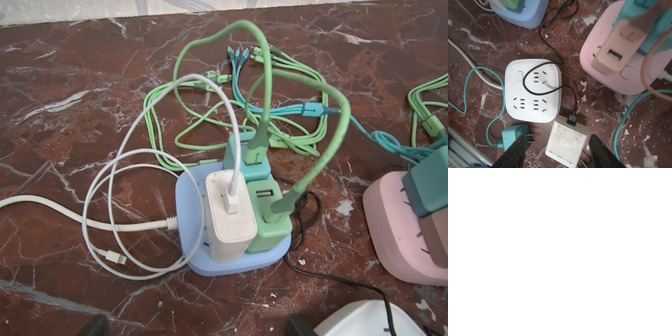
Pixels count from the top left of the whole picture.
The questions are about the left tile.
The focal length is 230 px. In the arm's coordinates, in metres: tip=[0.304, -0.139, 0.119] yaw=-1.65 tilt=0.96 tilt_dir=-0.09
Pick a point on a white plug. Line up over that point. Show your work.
White plug: at (227, 219)
Going straight down, the gripper lands at: (193, 329)
Gap right in the picture ~ 0.021 m
Gap up in the picture ~ 0.056 m
Picture right, in the arm's axes = (cos(yaw), sin(yaw)) = (cos(-1.65), sin(-1.65)) = (-0.079, -0.997)
Picture up, in the arm's axes = (-sin(yaw), cos(yaw)) = (0.997, -0.079)
Move = gap right * picture right + gap up * picture up = 0.021 * (-0.079, -0.997) + 0.056 * (0.997, -0.079) = (0.054, -0.025) m
New position = tip + move = (0.304, -0.139) + (0.054, -0.025) = (0.358, -0.164) m
Distance to move = sqrt(0.054**2 + (-0.025)**2) = 0.060 m
Already lined up (within 0.02 m)? 0.060 >= 0.02, so no
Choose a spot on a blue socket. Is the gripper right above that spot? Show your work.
Blue socket: at (224, 265)
Going straight down, the gripper lands at: (193, 329)
Gap right in the picture ~ 0.025 m
Gap up in the picture ~ 0.042 m
Picture right, in the arm's axes = (cos(yaw), sin(yaw)) = (cos(-1.65), sin(-1.65)) = (-0.079, -0.997)
Picture up, in the arm's axes = (-sin(yaw), cos(yaw)) = (0.997, -0.079)
Move = gap right * picture right + gap up * picture up = 0.025 * (-0.079, -0.997) + 0.042 * (0.997, -0.079) = (0.040, -0.028) m
New position = tip + move = (0.304, -0.139) + (0.040, -0.028) = (0.344, -0.167) m
Distance to move = sqrt(0.040**2 + (-0.028)**2) = 0.049 m
Lined up (within 0.02 m)? 0.049 >= 0.02, so no
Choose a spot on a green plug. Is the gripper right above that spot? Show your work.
Green plug: at (270, 222)
Going straight down, the gripper lands at: (193, 329)
Gap right in the picture ~ 0.051 m
Gap up in the picture ~ 0.058 m
Picture right, in the arm's axes = (cos(yaw), sin(yaw)) = (cos(-1.65), sin(-1.65)) = (-0.079, -0.997)
Picture up, in the arm's axes = (-sin(yaw), cos(yaw)) = (0.997, -0.079)
Move = gap right * picture right + gap up * picture up = 0.051 * (-0.079, -0.997) + 0.058 * (0.997, -0.079) = (0.054, -0.055) m
New position = tip + move = (0.304, -0.139) + (0.054, -0.055) = (0.358, -0.194) m
Distance to move = sqrt(0.054**2 + (-0.055)**2) = 0.077 m
Lined up (within 0.02 m)? 0.077 >= 0.02, so no
